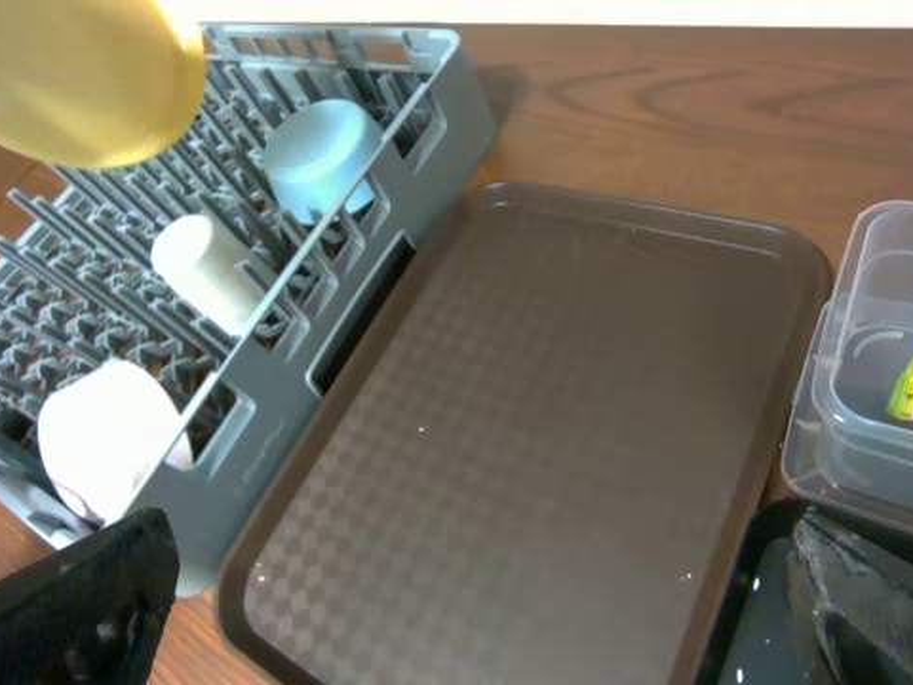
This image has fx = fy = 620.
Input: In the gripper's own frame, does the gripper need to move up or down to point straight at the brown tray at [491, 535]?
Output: down
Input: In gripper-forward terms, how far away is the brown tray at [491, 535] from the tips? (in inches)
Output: 9 inches
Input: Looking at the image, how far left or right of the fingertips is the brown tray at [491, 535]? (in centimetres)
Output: 1 centimetre to the right
